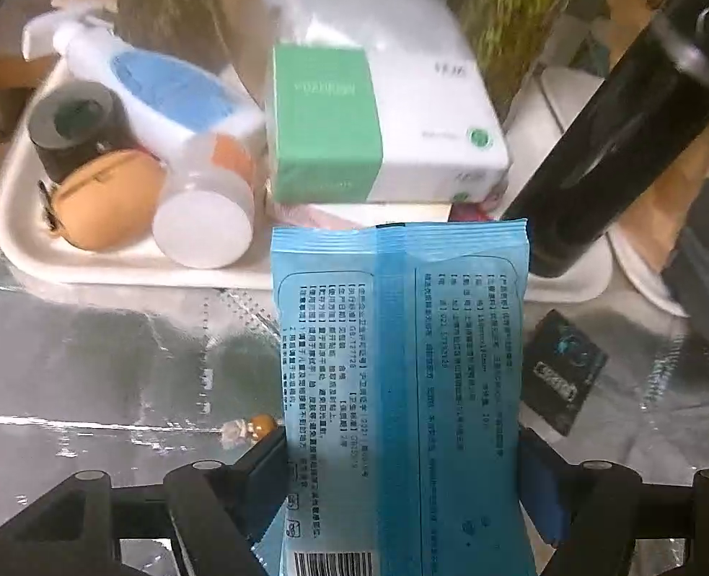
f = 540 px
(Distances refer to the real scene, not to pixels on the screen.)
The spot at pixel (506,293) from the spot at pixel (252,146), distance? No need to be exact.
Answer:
Roughly 8 in
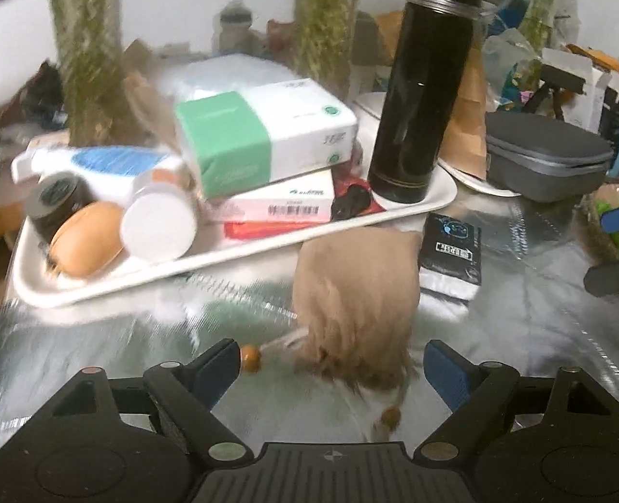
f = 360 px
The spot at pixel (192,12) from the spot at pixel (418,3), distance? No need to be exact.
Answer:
Roughly 27 in
